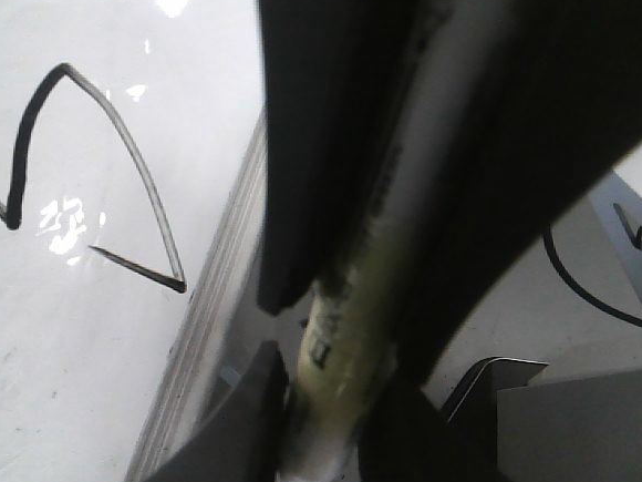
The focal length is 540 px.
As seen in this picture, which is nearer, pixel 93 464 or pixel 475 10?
pixel 475 10

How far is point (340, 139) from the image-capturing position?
0.07m

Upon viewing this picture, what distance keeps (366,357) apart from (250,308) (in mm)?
147

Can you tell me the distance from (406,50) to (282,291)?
38 millimetres

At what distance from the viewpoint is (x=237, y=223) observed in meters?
0.24

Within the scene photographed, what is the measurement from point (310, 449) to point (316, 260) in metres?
0.04

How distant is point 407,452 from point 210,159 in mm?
185

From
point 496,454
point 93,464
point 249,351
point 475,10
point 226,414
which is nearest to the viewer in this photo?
point 475,10

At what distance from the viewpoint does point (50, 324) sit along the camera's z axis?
185 millimetres

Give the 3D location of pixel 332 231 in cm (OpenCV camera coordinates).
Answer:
(0.2, -0.1, 7.6)

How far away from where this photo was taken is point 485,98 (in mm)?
61

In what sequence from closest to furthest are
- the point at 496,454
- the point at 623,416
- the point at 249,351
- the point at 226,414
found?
the point at 226,414 → the point at 249,351 → the point at 623,416 → the point at 496,454

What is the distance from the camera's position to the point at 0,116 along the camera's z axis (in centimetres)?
18.8

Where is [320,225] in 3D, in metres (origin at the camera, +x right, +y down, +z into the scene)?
(0.000, -0.002, 0.073)

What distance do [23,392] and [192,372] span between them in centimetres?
5.6

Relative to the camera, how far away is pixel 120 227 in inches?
8.14

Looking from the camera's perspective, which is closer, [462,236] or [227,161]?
[462,236]

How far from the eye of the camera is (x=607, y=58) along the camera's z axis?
0.05 meters

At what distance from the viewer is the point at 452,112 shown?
2.49 inches

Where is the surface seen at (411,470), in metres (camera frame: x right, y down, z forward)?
(0.012, 0.029, 0.071)

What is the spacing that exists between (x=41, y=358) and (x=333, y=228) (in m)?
0.15

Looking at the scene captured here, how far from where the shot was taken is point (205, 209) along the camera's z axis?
23.1cm

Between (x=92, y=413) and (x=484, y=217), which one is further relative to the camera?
(x=92, y=413)
